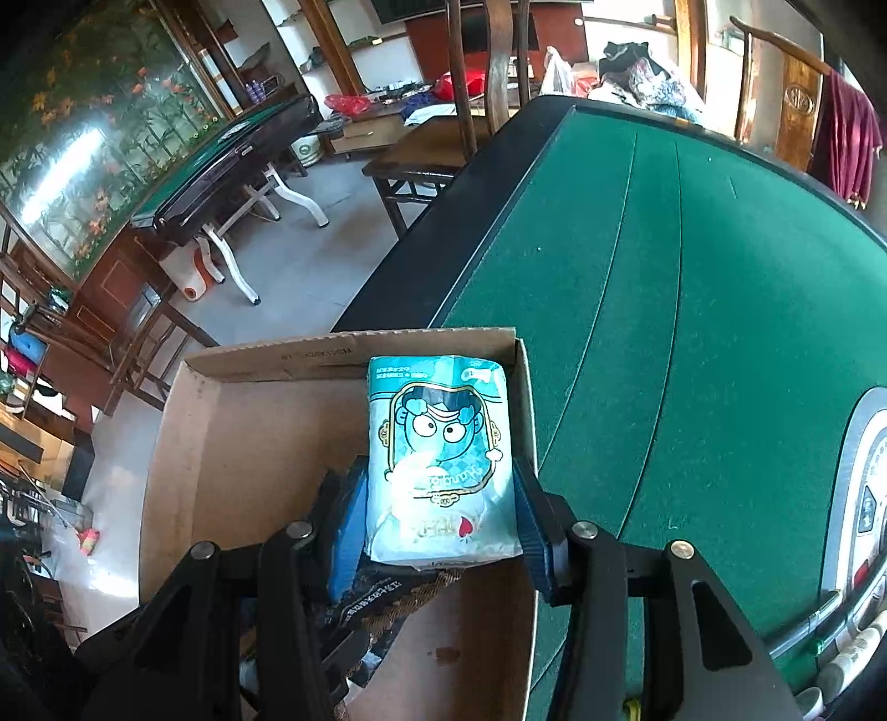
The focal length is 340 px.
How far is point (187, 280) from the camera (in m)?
1.684
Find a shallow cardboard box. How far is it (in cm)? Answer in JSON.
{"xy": [254, 424], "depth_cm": 18.6}
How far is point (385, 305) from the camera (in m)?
0.219
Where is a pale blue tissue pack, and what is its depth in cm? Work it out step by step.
Pixel: (442, 491)
Endpoints: (369, 462), (511, 461)
Size in the image = sqrt((511 - 369)**2 + (462 - 461)**2) = 142 px
Real size ~ 4.7 cm
Distance from the camera = focal length * real size / size in the image = 340 * 4.7 / 142 = 11.3 cm
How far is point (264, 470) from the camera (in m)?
0.171
